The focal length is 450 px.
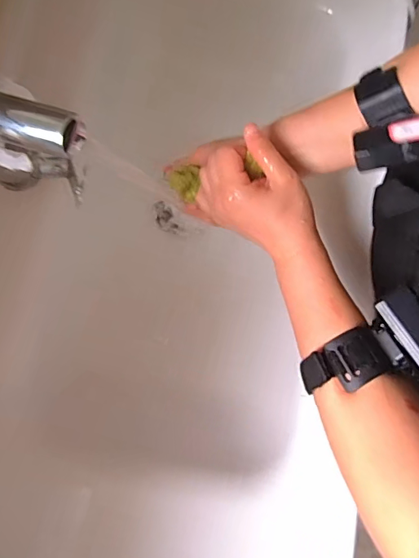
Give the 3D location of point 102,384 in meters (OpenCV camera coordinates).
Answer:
(-0.134, 0.120, 0.611)

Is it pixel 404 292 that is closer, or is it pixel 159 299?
pixel 404 292

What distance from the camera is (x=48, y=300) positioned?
2.095ft

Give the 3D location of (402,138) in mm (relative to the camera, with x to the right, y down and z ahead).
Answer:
(141, -104, 306)

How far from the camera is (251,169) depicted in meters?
0.37

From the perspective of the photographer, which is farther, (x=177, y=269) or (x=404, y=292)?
(x=177, y=269)

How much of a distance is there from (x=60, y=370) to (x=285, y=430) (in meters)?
0.29

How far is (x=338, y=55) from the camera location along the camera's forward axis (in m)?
0.51

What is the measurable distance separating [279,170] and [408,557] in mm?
258

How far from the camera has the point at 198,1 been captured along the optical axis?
19.92 inches

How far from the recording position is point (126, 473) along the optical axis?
20.60 inches

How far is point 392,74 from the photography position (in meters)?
0.33

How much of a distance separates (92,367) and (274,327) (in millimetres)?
239

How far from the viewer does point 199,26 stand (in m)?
0.52

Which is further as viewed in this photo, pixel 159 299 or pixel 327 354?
pixel 159 299

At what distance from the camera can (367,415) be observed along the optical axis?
1.072ft

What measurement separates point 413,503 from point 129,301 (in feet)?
1.45

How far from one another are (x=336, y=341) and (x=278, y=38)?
391 mm

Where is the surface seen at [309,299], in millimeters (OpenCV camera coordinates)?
(79, 10, 361)

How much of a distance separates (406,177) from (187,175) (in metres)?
0.20

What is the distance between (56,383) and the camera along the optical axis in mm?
600
